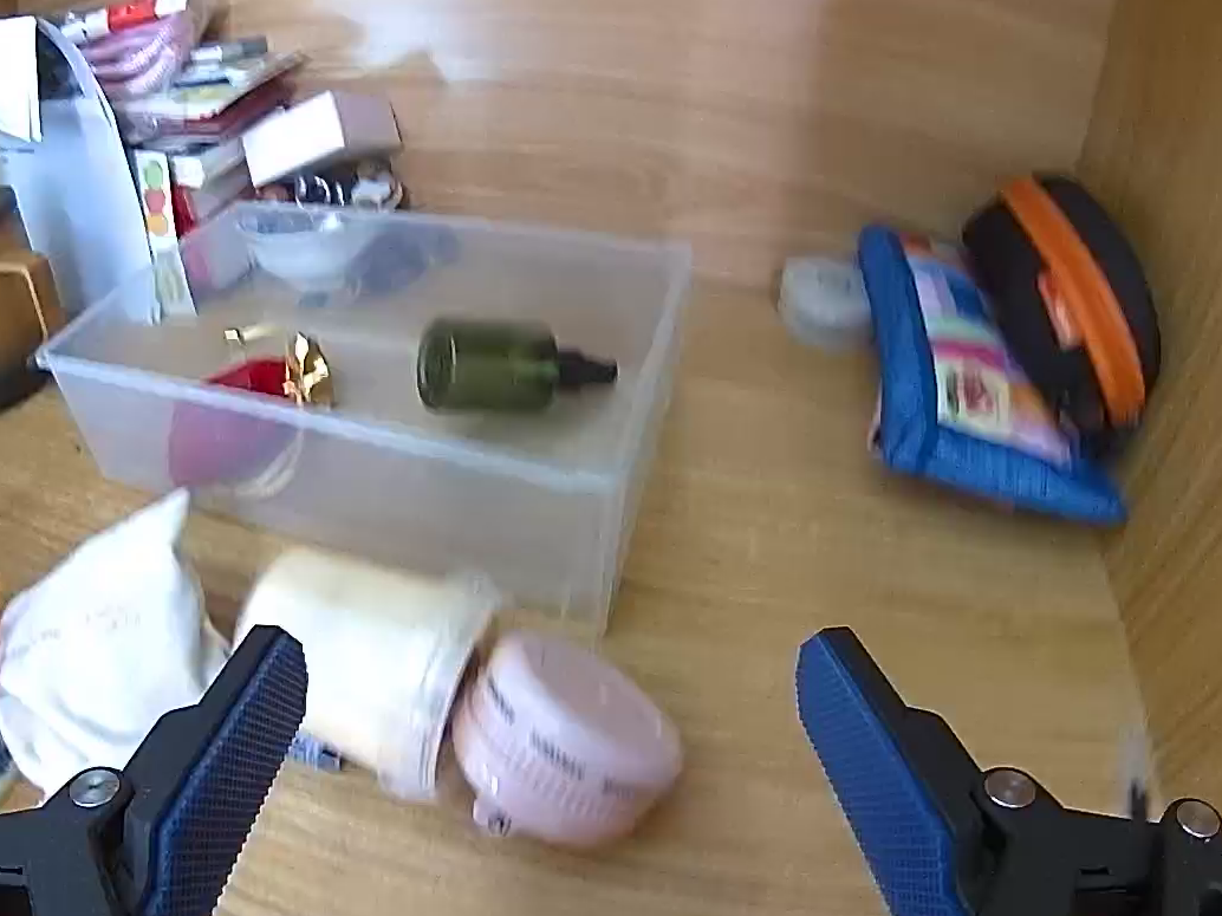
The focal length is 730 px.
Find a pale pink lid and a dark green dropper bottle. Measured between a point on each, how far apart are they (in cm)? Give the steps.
Pale pink lid: at (561, 749), depth ≈ 16.4 cm
Dark green dropper bottle: at (470, 365), depth ≈ 29.3 cm
Gap across the image ≈ 11.1 cm
Depth gap = 29.3 − 16.4 = 12.9 cm
Total distance = √(gap across the image² + depth gap²) = √(11.1² + 12.9²) = 17.0 cm
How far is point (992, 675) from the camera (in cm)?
23.6
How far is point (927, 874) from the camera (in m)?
0.061
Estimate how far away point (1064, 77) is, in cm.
30.1
